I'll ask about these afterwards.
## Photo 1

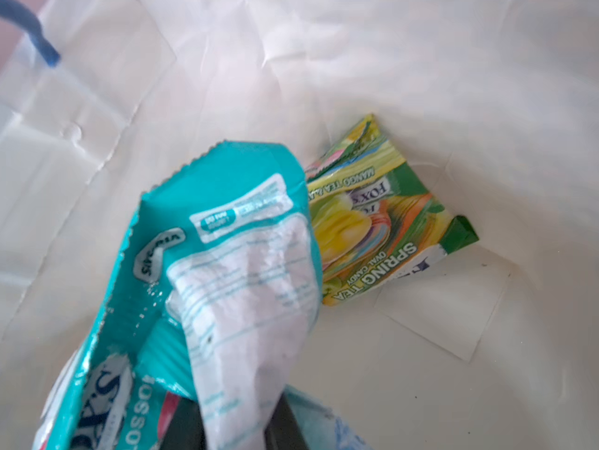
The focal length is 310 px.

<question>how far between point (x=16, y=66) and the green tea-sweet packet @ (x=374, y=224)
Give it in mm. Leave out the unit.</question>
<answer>217</answer>
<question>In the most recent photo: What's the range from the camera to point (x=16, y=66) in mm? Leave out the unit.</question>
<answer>83</answer>
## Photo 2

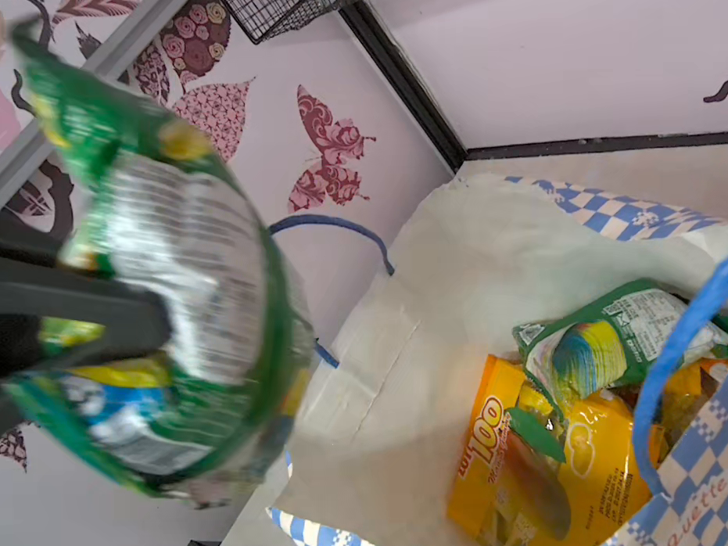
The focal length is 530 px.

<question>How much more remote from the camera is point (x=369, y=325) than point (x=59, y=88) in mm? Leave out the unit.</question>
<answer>197</answer>
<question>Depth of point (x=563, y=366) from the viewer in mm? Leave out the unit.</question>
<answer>334</answer>
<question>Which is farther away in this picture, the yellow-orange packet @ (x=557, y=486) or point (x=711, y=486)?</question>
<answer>yellow-orange packet @ (x=557, y=486)</answer>
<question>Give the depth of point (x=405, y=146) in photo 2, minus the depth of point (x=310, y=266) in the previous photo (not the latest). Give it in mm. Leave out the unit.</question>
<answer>844</answer>
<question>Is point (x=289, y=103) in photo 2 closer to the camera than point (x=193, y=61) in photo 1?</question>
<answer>No.</answer>
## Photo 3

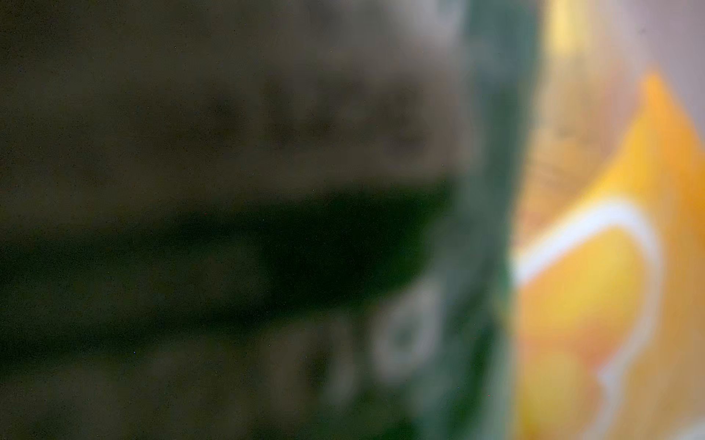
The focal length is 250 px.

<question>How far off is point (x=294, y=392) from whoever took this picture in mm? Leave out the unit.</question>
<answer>77</answer>
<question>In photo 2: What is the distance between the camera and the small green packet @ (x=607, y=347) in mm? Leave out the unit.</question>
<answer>327</answer>
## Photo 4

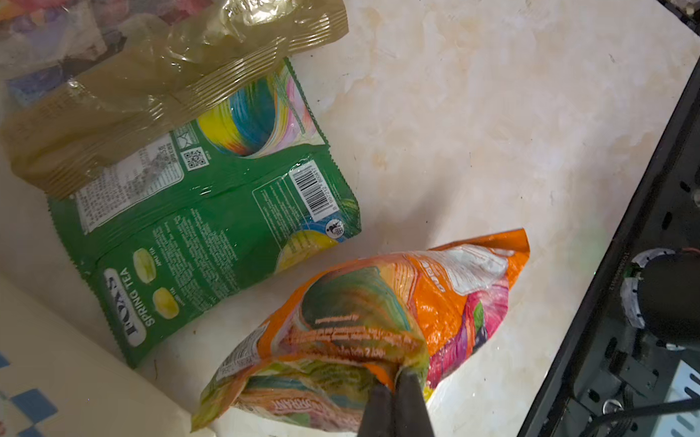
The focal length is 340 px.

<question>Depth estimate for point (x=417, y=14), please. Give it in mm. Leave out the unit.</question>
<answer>273</answer>
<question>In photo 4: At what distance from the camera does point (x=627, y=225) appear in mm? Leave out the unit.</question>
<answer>258</answer>
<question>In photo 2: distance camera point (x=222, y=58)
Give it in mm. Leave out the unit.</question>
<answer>768</answer>
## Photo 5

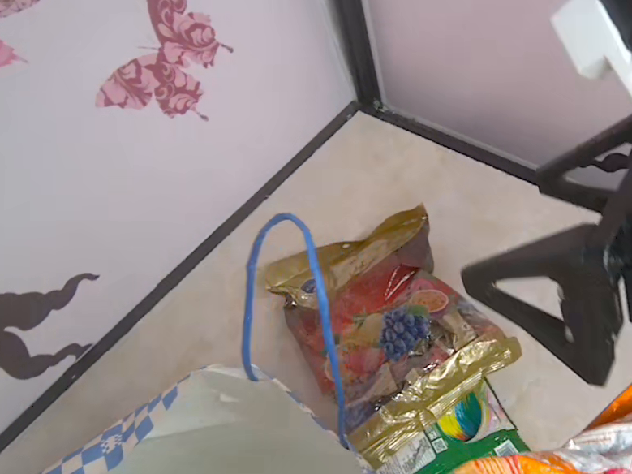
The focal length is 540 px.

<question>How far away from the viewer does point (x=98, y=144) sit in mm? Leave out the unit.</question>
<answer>719</answer>
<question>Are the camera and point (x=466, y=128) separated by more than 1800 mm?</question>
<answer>No.</answer>
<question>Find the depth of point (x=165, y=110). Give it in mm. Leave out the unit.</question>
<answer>762</answer>
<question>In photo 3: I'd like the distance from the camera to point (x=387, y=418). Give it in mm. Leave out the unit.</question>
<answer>83</answer>
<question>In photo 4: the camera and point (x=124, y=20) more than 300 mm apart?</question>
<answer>No.</answer>
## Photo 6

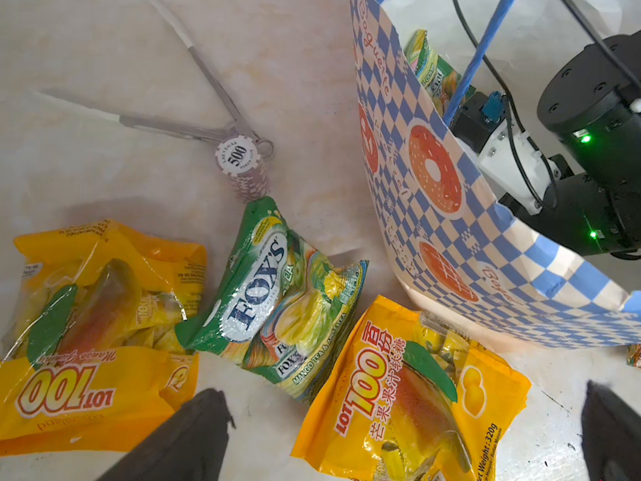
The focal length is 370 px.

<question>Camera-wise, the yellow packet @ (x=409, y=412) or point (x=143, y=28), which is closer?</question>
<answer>yellow packet @ (x=409, y=412)</answer>
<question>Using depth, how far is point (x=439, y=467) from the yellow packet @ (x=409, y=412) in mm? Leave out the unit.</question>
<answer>41</answer>
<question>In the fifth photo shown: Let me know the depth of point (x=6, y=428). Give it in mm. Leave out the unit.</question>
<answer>746</answer>
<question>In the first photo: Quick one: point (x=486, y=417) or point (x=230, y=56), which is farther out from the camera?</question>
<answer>point (x=486, y=417)</answer>
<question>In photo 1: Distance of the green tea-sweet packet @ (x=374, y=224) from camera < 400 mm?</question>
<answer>Yes.</answer>
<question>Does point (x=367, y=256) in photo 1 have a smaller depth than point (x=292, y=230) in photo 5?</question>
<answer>Yes.</answer>
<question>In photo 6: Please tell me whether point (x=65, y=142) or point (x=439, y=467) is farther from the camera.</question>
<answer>point (x=65, y=142)</answer>
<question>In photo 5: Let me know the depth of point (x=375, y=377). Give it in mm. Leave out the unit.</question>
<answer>554</answer>
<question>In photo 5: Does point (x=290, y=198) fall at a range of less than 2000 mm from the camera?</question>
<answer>Yes.</answer>
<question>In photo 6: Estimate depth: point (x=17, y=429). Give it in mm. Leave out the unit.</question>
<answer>332</answer>
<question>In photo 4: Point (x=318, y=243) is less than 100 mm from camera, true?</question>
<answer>No.</answer>
